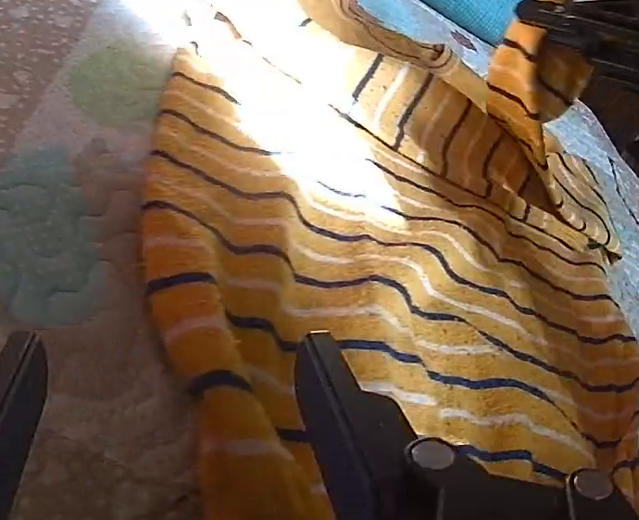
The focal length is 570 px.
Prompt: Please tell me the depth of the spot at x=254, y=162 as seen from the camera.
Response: 11.8 inches.

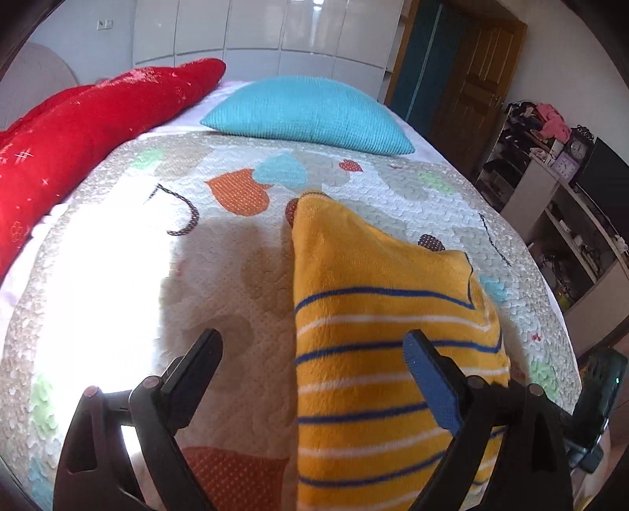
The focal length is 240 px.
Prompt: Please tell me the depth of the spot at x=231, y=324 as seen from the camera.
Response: 7.8 inches.

